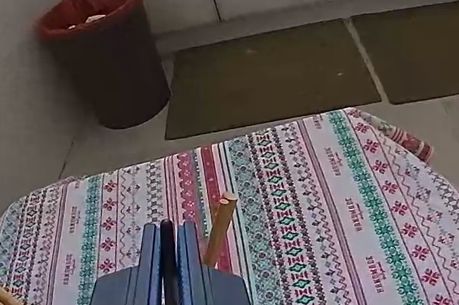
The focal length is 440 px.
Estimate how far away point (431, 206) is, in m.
0.39
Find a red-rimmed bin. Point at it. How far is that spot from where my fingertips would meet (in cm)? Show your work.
Where the fingertips would meet: at (173, 252), depth ≈ 12.9 cm
Red-rimmed bin: at (96, 31), depth ≈ 91.2 cm
Ahead = object depth − fingertip depth = 91.2 − 12.9 = 78.3 cm
Right of the fingertips ≈ -15.8 cm
Down from the fingertips ≈ -24.8 cm
Straight-line distance = √(ahead² + right² + down²) = √(78.3² + (-15.8)² + (-24.8)²) = 83.6 cm
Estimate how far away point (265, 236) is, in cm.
42.5
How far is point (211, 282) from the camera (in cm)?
9.3
